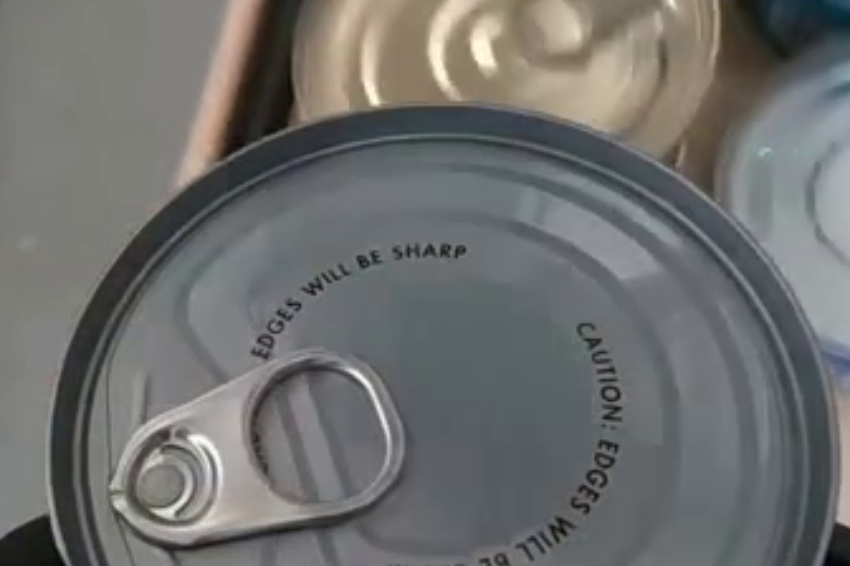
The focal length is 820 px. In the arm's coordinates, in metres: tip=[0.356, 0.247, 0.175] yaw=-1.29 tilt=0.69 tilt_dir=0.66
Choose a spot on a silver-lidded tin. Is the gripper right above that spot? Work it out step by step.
Silver-lidded tin: at (443, 456)
Spot straight below the gripper: (431, 524)
Error right in the picture: about 0.007 m
Error up in the picture: about 0.004 m
Picture right, in the arm's axes = (cos(yaw), sin(yaw)) = (cos(-1.29), sin(-1.29)) = (0.277, -0.961)
Picture up, in the arm's axes = (-sin(yaw), cos(yaw)) = (0.961, 0.277)
Move = error right * picture right + error up * picture up = 0.007 * (0.277, -0.961) + 0.004 * (0.961, 0.277) = (0.006, -0.006) m
Target = tip + move = (0.356, 0.247) + (0.006, -0.006) = (0.362, 0.241) m
Distance to move = sqrt(0.006^2 + (-0.006)^2) = 0.008 m
Lined up (within 0.02 m)? 0.008 < 0.02, so yes
